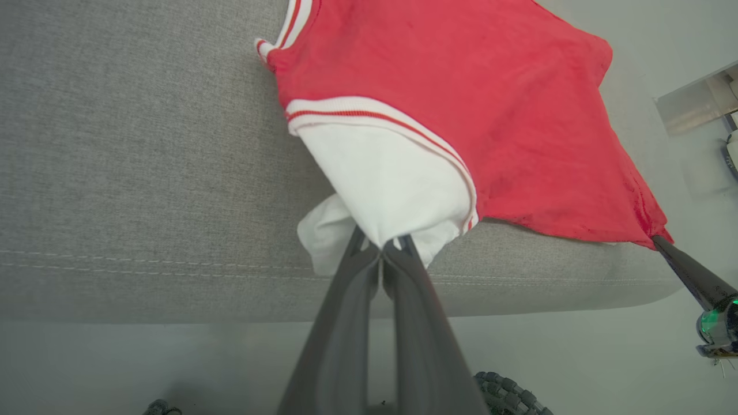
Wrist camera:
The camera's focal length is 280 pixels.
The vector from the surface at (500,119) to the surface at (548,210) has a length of 9.9 centimetres.
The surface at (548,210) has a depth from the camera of 26.4 centimetres.
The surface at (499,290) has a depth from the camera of 26.0 centimetres.
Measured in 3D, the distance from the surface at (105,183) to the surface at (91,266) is 4.5 centimetres.
